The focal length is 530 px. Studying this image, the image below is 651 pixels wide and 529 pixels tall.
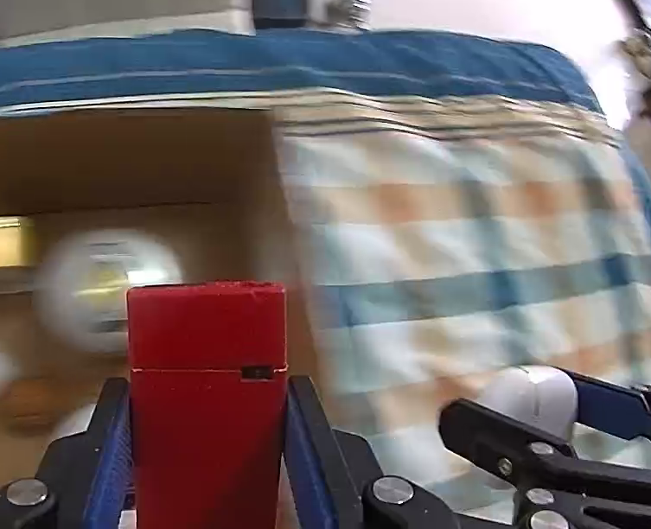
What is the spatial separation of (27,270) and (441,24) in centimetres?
161.3

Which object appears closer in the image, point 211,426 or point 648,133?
point 211,426

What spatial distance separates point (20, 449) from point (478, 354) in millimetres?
316

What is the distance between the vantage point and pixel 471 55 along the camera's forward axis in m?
0.45

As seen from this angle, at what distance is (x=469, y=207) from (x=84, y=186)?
0.29m

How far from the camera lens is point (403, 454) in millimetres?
341

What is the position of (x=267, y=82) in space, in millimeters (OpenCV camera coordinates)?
(-39, -134, 375)

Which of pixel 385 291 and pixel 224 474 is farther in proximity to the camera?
pixel 385 291

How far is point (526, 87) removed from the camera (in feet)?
1.49

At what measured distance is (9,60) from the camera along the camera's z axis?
31.6 cm

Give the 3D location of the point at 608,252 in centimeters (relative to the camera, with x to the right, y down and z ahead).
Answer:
(27.1, -0.9, 45.3)

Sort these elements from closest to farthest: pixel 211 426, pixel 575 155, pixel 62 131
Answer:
pixel 211 426, pixel 62 131, pixel 575 155

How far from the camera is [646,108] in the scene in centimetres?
183.1

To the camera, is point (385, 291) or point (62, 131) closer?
point (62, 131)

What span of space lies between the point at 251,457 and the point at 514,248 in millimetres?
357

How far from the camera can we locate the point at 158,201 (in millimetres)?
321

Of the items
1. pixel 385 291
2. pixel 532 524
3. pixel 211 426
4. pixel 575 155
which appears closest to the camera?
pixel 532 524

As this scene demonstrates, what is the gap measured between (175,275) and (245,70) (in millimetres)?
185

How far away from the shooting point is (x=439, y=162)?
1.353ft

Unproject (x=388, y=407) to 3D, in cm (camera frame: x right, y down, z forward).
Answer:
(4.5, 9.5, 34.7)

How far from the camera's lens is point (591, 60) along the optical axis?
72.44 inches

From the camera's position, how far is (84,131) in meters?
0.23

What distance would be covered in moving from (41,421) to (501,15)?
1.92 meters
